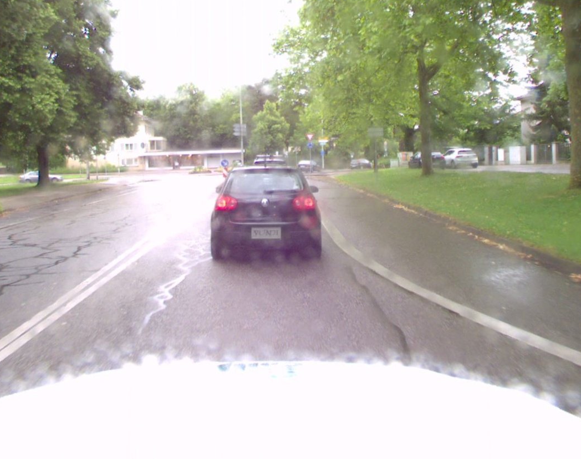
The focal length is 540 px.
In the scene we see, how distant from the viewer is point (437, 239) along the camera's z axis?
10.6m

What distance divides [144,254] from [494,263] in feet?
17.9

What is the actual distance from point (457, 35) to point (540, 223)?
1233 centimetres

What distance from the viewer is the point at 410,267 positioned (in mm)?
7834

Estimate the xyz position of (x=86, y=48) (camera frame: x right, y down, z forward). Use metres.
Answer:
(-12.94, -11.21, 31.92)

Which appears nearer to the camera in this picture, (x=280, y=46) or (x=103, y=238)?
(x=103, y=238)

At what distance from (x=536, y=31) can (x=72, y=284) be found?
22815 millimetres

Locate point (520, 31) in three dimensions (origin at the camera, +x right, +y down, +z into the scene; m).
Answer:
(9.43, -8.13, 22.13)

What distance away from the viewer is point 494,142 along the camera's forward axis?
5278cm

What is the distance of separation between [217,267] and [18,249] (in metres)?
4.59

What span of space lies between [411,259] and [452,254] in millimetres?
932

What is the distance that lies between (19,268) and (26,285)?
5.02ft

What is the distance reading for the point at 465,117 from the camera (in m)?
52.9

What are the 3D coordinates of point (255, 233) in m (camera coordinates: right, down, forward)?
(-0.54, 0.03, 7.87)

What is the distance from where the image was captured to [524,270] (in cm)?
785

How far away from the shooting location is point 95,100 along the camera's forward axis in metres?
36.1

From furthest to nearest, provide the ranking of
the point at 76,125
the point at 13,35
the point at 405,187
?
the point at 76,125
the point at 405,187
the point at 13,35

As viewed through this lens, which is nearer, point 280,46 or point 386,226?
point 386,226

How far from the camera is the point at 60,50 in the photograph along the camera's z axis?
30988 millimetres

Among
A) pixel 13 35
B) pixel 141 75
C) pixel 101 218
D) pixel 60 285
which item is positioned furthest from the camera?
pixel 141 75

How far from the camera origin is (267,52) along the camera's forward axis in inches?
987

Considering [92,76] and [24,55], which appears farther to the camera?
[92,76]

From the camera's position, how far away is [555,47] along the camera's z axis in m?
18.4
